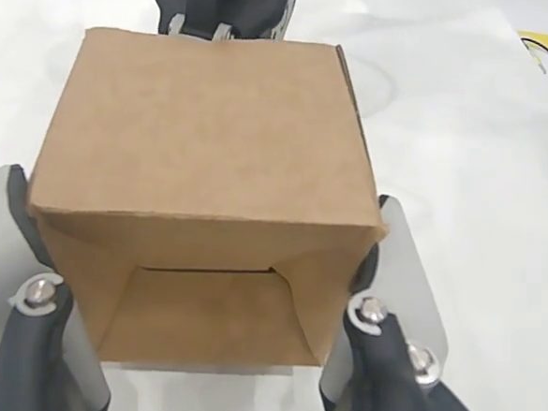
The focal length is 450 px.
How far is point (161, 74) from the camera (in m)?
0.123
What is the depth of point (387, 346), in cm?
7.9
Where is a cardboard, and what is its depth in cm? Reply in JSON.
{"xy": [206, 201], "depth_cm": 9.5}
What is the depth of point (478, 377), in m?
0.174
